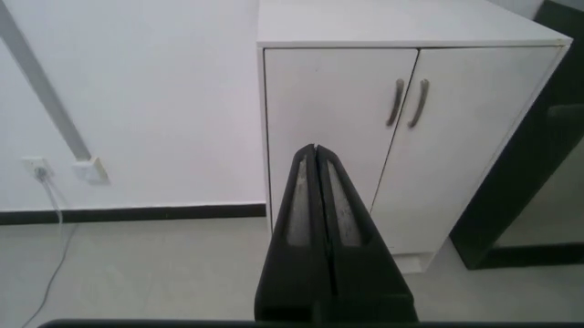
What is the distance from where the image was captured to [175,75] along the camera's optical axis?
2.571 feet

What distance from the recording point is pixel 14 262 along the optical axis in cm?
103.4

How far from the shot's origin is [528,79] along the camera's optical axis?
1.770 ft

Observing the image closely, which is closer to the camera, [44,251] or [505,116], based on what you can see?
[505,116]

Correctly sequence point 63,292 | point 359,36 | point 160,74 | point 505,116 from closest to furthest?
1. point 359,36
2. point 505,116
3. point 160,74
4. point 63,292

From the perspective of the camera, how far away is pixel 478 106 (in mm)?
569

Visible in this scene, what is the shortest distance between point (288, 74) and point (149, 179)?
749 mm

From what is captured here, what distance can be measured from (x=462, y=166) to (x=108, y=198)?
113.5 centimetres

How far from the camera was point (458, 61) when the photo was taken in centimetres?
50.3

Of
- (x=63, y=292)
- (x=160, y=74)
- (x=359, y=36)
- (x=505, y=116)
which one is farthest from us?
(x=63, y=292)

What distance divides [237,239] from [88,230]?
57.6 centimetres

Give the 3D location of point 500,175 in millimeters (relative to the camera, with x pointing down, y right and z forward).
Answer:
(22, 613, 854)

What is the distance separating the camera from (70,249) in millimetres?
1070

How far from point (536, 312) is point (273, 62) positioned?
1161mm

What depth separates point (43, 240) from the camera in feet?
3.59

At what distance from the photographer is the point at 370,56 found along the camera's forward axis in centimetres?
48.3

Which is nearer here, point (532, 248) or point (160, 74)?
point (160, 74)

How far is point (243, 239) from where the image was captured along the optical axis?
1111 mm

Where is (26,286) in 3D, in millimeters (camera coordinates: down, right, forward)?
(394, -872, 978)

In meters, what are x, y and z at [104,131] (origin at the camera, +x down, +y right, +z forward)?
(-0.109, -0.556, 0.885)

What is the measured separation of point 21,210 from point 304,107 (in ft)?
3.91

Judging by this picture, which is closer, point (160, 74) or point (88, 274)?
point (160, 74)

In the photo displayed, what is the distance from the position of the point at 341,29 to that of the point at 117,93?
64.0 centimetres
